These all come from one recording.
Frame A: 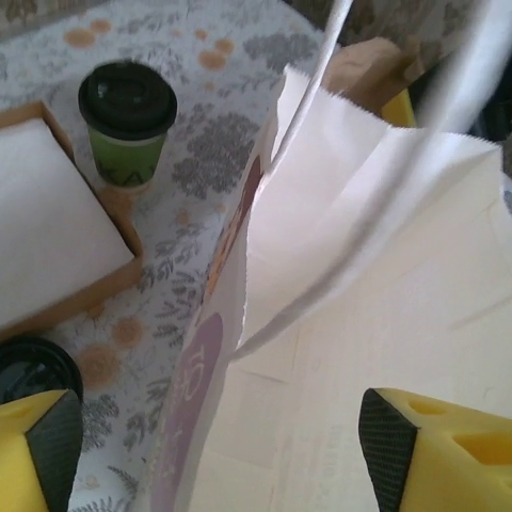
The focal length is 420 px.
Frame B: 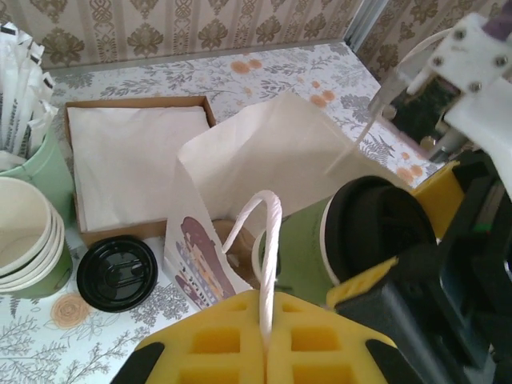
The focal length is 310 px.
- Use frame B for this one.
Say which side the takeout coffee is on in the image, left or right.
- Right
